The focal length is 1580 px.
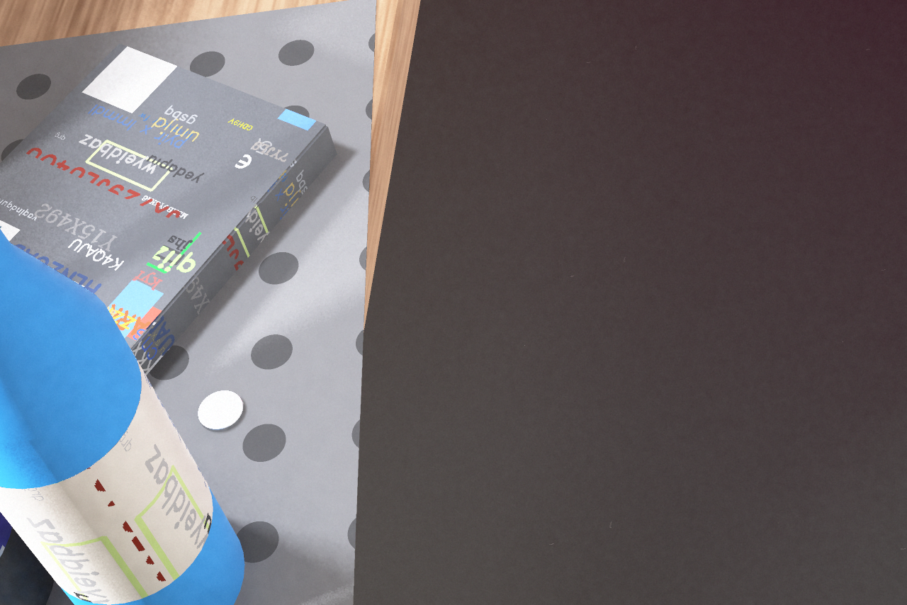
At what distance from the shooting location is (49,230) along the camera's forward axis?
0.659 meters

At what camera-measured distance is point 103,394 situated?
452mm

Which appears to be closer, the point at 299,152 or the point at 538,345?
the point at 299,152

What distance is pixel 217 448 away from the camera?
1.968 feet

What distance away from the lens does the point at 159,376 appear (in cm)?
62.6

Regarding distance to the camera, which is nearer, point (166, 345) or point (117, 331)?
point (117, 331)

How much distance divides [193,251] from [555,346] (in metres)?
1.109

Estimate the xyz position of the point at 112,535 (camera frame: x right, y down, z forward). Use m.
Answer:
(-0.106, 0.072, 0.489)

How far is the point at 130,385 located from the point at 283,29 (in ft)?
1.023

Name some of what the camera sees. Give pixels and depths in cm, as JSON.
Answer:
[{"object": "book", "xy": [156, 189], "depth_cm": 66.3}]

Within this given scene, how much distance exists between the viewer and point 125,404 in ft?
1.525

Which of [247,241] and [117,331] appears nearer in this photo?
[117,331]

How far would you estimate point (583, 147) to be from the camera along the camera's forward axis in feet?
6.214

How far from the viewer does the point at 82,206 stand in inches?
26.15

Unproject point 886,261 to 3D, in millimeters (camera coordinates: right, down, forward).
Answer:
(471, -44, 1718)

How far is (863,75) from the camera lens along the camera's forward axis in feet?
6.194

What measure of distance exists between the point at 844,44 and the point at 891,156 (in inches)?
7.51

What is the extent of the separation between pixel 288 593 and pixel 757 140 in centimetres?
139.3
